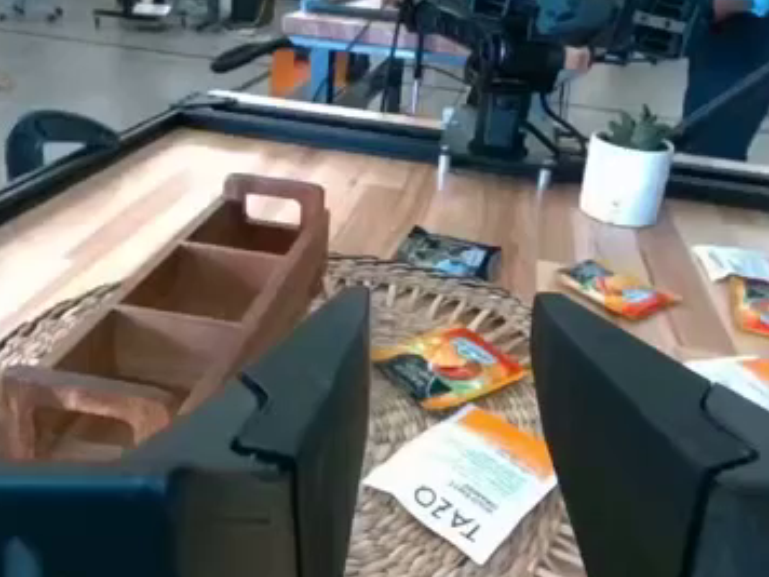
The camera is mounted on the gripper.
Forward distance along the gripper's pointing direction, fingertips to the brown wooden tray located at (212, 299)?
0.271 metres or so.
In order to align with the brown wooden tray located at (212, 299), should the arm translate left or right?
The answer is left.
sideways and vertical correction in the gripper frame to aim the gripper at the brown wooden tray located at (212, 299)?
Move the gripper 0.123 metres left and 0.137 metres down.
